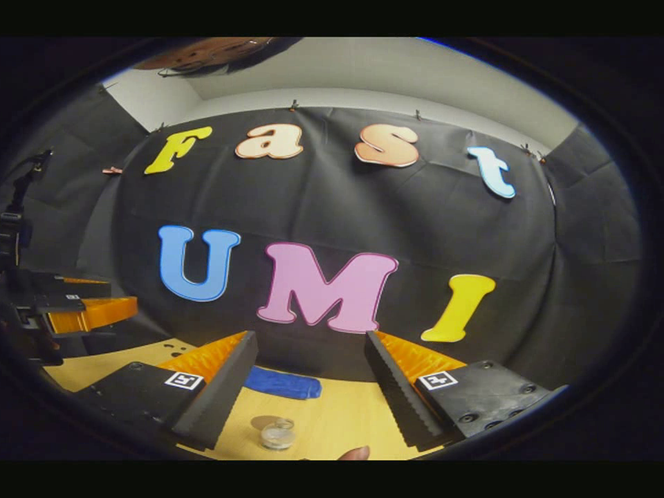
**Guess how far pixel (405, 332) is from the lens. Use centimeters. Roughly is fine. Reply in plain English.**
Pixel (405, 332) sits 67 cm from the camera.

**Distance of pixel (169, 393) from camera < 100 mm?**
Yes.

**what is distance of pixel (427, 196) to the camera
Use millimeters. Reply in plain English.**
Relative to the camera, pixel (427, 196) sits at a depth of 694 mm.

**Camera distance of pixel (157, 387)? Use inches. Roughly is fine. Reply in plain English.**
Pixel (157, 387) sits 2 in from the camera.

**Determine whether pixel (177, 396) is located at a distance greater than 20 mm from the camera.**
Yes.

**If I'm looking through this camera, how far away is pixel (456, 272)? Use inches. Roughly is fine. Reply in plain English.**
The distance from the camera to pixel (456, 272) is 26 in.

